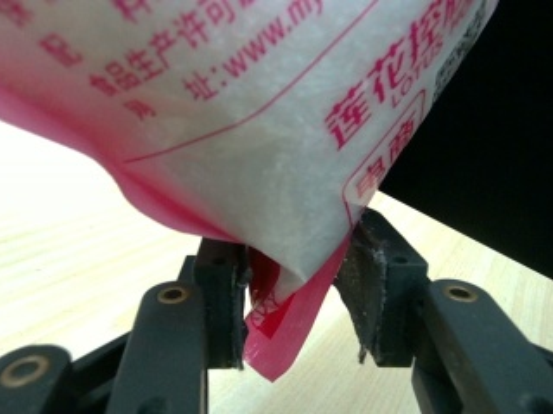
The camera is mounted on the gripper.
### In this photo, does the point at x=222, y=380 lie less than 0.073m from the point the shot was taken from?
No

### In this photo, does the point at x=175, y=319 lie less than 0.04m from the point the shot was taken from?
No

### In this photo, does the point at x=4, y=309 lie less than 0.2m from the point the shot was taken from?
Yes

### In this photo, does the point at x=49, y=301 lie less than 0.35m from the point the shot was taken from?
Yes

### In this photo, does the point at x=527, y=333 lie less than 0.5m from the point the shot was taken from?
Yes

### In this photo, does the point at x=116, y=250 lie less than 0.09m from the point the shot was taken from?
No

